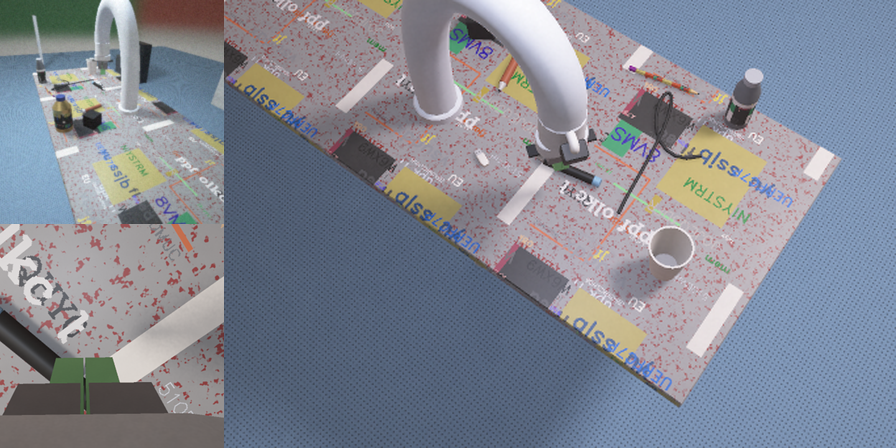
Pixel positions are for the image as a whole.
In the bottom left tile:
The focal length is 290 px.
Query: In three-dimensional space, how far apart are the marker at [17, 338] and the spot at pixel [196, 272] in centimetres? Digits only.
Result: 12.6
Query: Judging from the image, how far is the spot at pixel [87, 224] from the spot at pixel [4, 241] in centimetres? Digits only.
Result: 5.4
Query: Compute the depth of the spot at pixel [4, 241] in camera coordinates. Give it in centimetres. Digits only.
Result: 17.8
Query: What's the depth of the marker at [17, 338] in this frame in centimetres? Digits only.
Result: 17.9
